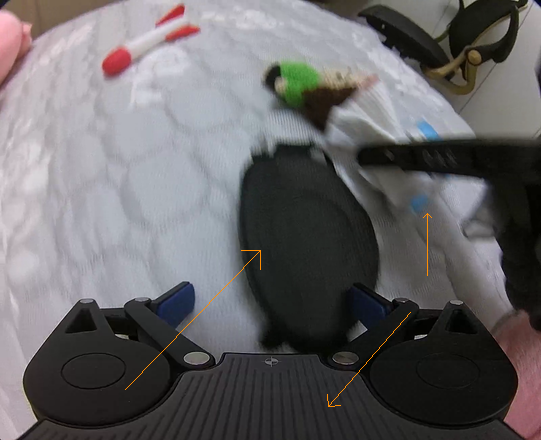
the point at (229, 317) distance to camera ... 15.8 cm.
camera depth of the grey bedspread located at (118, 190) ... 18.4 cm.
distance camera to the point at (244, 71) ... 27.3 cm.
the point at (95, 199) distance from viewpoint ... 17.6 cm.
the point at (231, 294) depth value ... 16.5 cm.
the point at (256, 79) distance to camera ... 27.0 cm.
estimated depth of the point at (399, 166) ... 15.1 cm.
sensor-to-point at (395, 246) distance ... 19.8 cm.
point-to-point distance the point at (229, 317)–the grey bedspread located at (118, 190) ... 13.7 cm.
